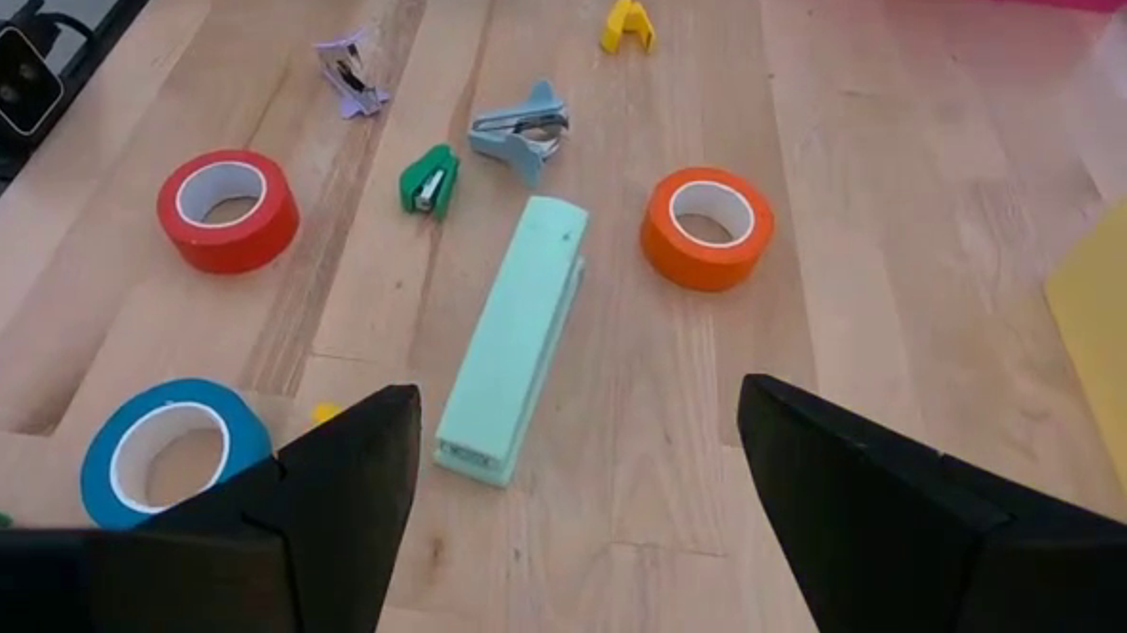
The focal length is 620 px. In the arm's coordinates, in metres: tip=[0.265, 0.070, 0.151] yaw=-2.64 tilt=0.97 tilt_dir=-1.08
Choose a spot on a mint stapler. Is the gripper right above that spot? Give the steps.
Mint stapler: pixel (515, 338)
Where the gripper would land: (541, 574)
Offset right in the picture ~ -0.011 m
Offset up in the picture ~ 0.076 m
Picture right, in the arm's axes = (cos(yaw), sin(yaw)) = (cos(-2.64), sin(-2.64)) = (-0.877, -0.481)
Picture up, in the arm's axes = (-sin(yaw), cos(yaw)) = (0.481, -0.877)
Move = offset right * picture right + offset up * picture up = -0.011 * (-0.877, -0.481) + 0.076 * (0.481, -0.877) = (0.046, -0.061) m
Target = tip + move = (0.265, 0.070) + (0.046, -0.061) = (0.311, 0.009) m
Length of the move = sqrt(0.046**2 + (-0.061)**2) = 0.076 m
Lined up (within 0.02 m)? 0.076 >= 0.02, so no
